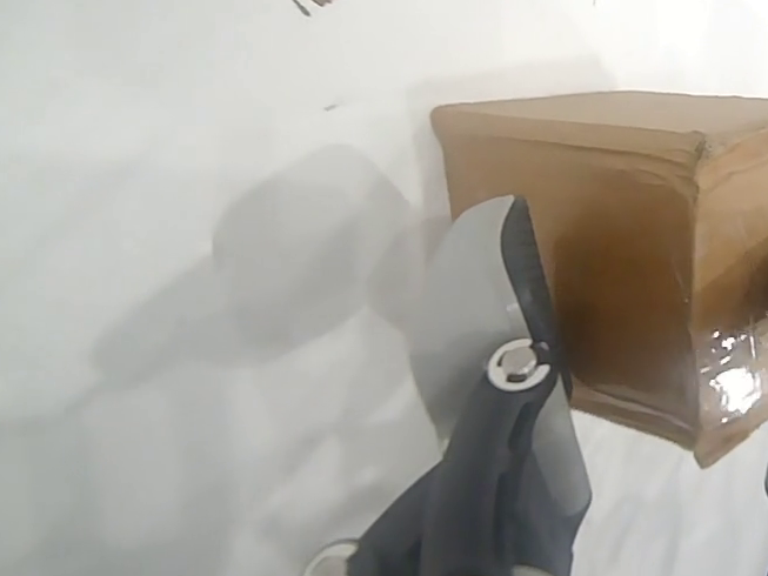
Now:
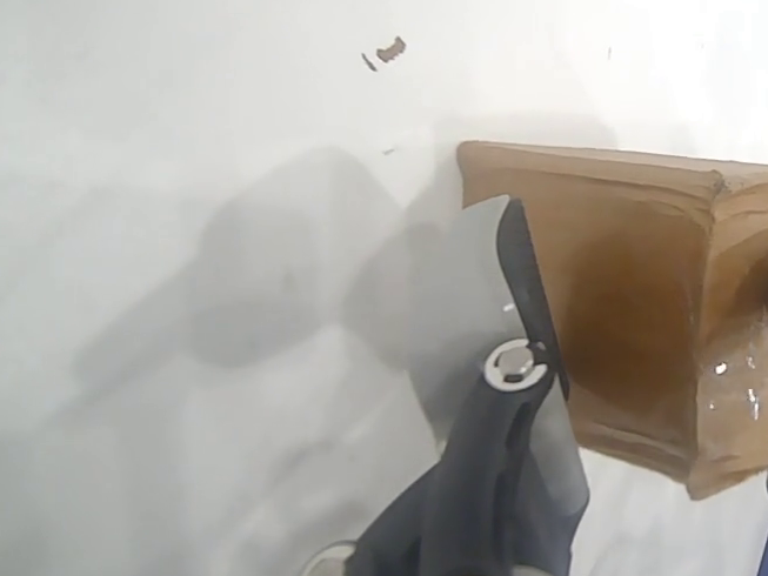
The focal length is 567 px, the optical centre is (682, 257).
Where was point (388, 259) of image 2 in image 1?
[350, 221]
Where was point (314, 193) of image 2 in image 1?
[261, 150]
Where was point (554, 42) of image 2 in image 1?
out of view
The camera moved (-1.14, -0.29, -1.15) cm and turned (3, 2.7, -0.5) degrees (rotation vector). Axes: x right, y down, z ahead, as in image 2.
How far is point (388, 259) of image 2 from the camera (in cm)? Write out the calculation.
Same point in image 1: (350, 221)
Lens distortion: small
With the camera's turn undone = (350, 221) rotated by (-3, -2.7, 0.5) degrees = (314, 247)
Parallax in x = 314 - 388 = -74 px
Pixels from centre = 314 - 682 = -368 px
Depth = (focal length * move right - pixels from centre * move ahead) / parallax = (567 * (-1.14) - (-368) * (-1.15)) / (-74) = (-646.38 - 423.2) / (-74) = -1069.58 / (-74) = 14.5 cm
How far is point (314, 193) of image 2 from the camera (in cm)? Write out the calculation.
Same point in image 1: (261, 150)
Lens distortion: too large to triangulate
Estimated depth ≈ 12.2 cm
